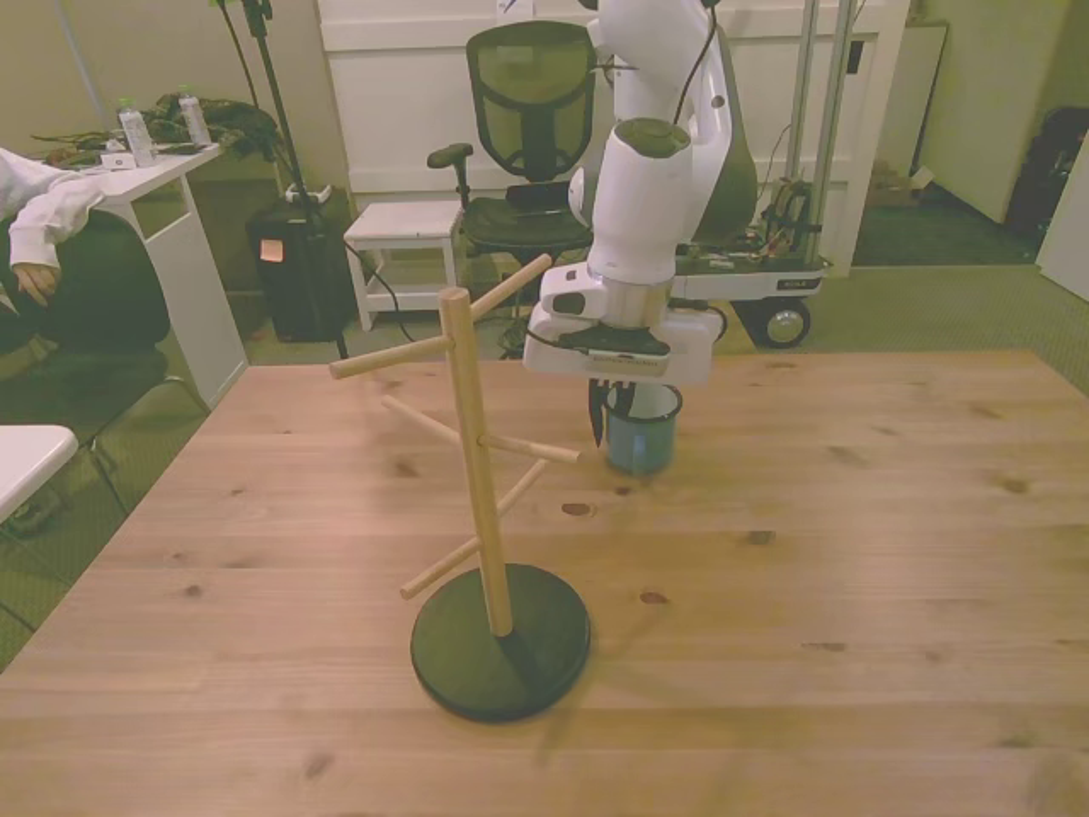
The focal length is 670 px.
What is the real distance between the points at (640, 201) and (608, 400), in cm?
23.5
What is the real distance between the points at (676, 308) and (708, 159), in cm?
14.9
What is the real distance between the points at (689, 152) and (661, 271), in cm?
10.6
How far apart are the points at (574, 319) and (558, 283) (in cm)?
3.8
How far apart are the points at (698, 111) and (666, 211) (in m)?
0.220
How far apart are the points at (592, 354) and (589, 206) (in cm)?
14.9
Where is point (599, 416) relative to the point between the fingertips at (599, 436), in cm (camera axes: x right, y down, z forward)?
-0.3, -2.4, -3.1
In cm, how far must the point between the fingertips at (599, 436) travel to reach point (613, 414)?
4.4
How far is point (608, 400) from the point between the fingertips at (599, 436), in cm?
6.0
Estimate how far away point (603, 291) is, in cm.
63.9
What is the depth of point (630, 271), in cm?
62.2
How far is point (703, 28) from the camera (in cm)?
70.9
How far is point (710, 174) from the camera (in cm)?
65.9
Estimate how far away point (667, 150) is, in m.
0.570
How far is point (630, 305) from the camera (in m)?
0.639
